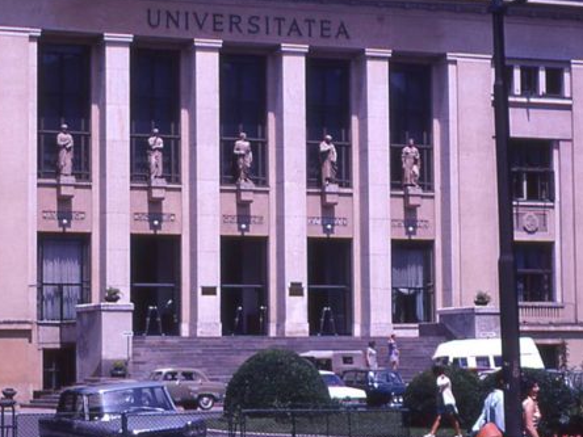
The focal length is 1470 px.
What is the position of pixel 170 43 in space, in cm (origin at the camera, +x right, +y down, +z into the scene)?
(-482, -693, 5814)

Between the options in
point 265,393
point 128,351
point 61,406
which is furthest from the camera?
point 128,351

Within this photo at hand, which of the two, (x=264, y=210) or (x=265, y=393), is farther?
(x=264, y=210)

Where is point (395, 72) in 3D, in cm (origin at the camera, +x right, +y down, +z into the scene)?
(438, -613, 6189)

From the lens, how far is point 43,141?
57.0 meters

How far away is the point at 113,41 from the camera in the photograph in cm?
5672

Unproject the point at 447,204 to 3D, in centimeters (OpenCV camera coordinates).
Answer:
(644, -60, 6117)

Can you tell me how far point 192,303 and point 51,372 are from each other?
6096mm

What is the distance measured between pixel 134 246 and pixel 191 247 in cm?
238

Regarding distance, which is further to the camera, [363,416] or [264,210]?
[264,210]

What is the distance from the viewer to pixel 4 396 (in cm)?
4901

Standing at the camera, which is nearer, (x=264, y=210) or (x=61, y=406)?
(x=61, y=406)

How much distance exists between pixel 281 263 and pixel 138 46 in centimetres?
1041

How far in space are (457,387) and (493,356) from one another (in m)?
12.8

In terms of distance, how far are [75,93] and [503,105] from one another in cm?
4036

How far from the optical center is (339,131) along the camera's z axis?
6122 centimetres

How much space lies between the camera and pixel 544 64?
204 ft

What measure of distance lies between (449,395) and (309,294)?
2726cm

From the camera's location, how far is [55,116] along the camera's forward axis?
2264 inches

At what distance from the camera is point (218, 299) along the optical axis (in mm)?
58085

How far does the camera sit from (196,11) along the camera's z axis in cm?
5781

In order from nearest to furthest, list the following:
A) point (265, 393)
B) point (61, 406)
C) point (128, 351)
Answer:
point (61, 406), point (265, 393), point (128, 351)

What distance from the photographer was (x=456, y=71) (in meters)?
61.1
